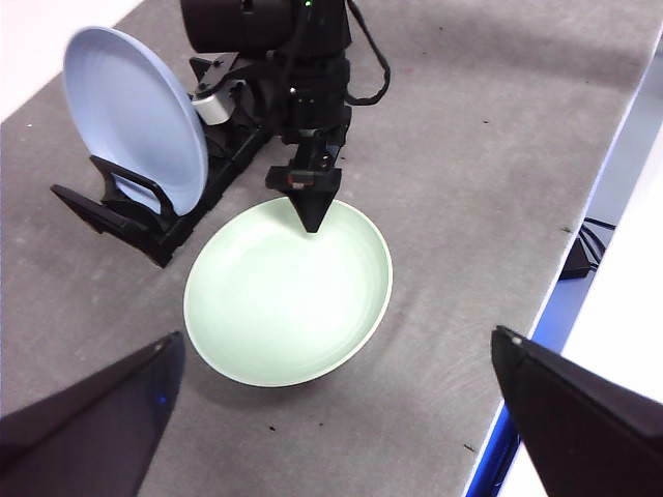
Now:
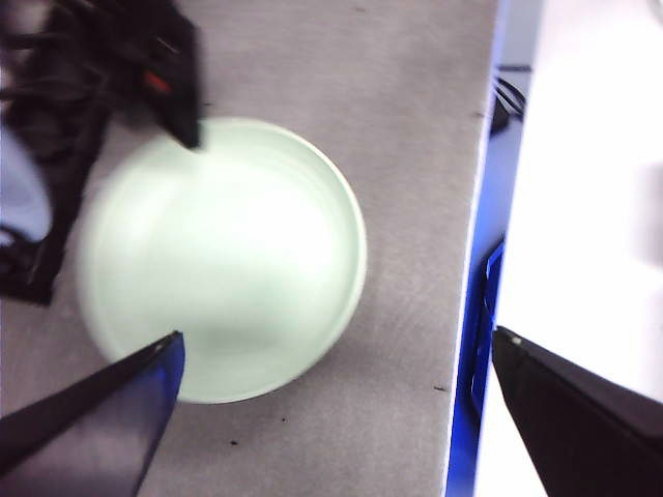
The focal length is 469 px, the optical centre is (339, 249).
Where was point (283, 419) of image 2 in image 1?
[320, 424]
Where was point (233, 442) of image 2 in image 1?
[272, 428]
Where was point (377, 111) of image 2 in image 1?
[480, 202]
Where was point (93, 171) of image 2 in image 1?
[236, 180]
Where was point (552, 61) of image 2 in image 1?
[644, 207]
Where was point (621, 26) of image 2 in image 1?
out of view
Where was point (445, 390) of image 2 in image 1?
[474, 451]
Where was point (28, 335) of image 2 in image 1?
[137, 287]
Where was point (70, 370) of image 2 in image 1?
[160, 324]
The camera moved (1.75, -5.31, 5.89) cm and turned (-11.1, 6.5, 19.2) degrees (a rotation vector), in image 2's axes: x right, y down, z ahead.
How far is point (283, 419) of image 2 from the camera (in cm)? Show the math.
Same point in image 1: (320, 424)
Lens distortion: small
Corrected for the turn = (320, 424) rotated by (11.1, -6.5, -19.2) degrees = (311, 334)
Disparity in y = 334 - 419 = -85 px
Pixels from centre = 334 - 249 = 85 px
Depth = (focal length · move down - pixels from centre · move ahead) / disparity = (469 · (-5.31) - 85 · 5.89) / (-85) = (-2490.39 - 500.65) / (-85) = -2991.04 / (-85) = 35.2 cm
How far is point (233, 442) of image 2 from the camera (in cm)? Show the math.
Same point in image 1: (272, 428)
Lens distortion: small
Corrected for the turn = (272, 428) rotated by (11.1, -6.5, -19.2) degrees = (269, 353)
Disparity in y = 353 - 442 = -89 px
Pixels from centre = 353 - 249 = 104 px
Depth = (focal length · move down - pixels from centre · move ahead) / disparity = (469 · (-5.31) - 104 · 5.89) / (-89) = (-2490.39 - 612.56) / (-89) = -3102.95 / (-89) = 34.9 cm
